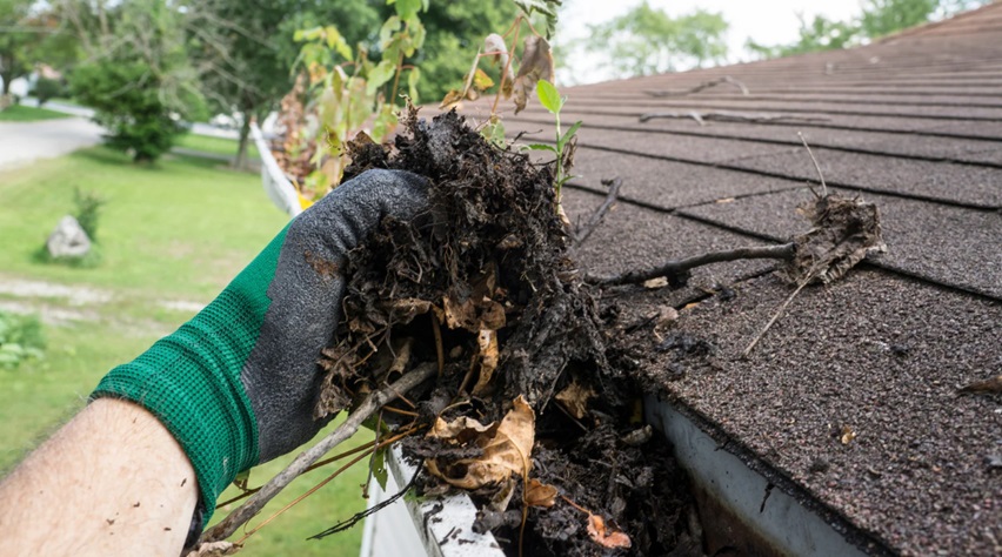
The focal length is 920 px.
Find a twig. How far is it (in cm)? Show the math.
Pixel: (318, 453)
Opposite edges: (202, 542), (433, 363)
Size in the image = sqrt((433 - 202)^2 + (542 - 363)^2) = 292 px
Actual size ≈ 15.3 cm
Depth = focal length * actual size / size in the image = 920 * 15.3 / 292 = 48.2 cm
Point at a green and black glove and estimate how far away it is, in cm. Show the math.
Pixel: (264, 340)
Opposite edges: (182, 445), (394, 170)
Size in the image = sqrt((394 - 182)^2 + (445 - 170)^2) = 347 px
Actual size ≈ 18.8 cm
Depth = focal length * actual size / size in the image = 920 * 18.8 / 347 = 49.8 cm
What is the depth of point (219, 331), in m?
0.50
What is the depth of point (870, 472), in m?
0.39
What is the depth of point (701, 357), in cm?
49.2
